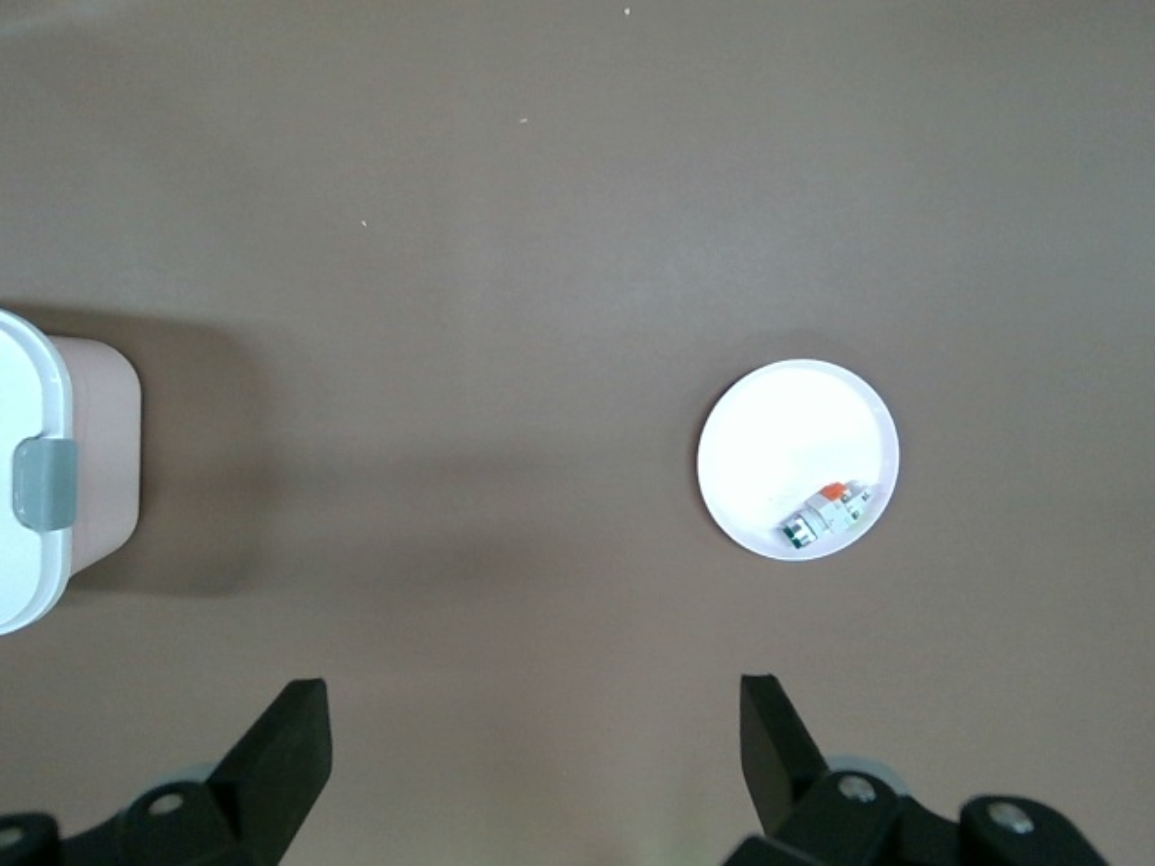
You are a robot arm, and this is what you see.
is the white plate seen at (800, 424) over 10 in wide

No.

